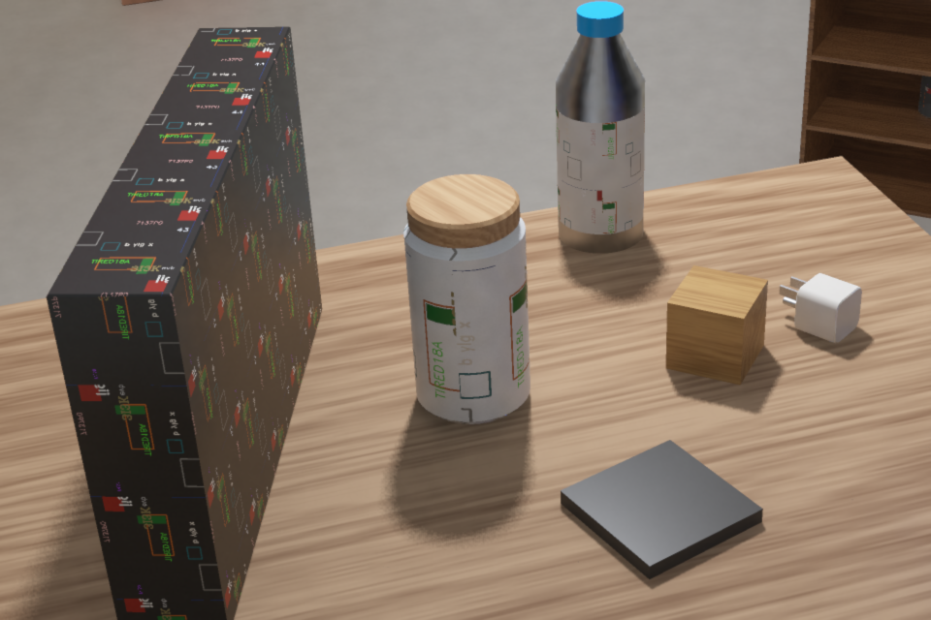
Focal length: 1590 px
Looking at this photo, what's the depth of the bottle @ 600,137, in inches? Leave out the unit.
40.7
i need the depth for the block @ 716,325
Give it in inches. Leave out the unit.
36.5
Which would the camera see as farther away: the spot at 125,334 or the spot at 603,533?
spot at 603,533
From where this photo was taken, how far away is the jar @ 467,297, in inches? Leave out the unit.
34.2
Roughly how far is the spot at 575,518 from the jar @ 467,297 in the actual scene, in inches? Leave out the unit.
5.2
How far is the charger @ 823,306 from where the picture was taken, in inches? Leave out the unit.
37.9
the camera and the spot at 764,435 more than 20 in apart? Write 1 for yes and 0 for no.
1
Tell me: the spot at 619,139 or the spot at 126,501, which is nearer the camera?
spot at 126,501
